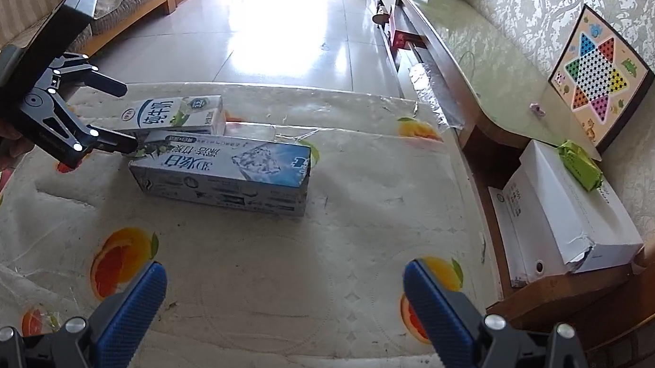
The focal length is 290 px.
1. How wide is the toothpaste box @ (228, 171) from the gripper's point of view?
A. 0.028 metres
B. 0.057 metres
B. 0.057 metres
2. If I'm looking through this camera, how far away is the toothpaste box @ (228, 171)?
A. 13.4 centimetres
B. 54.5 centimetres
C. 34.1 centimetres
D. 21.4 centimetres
D. 21.4 centimetres
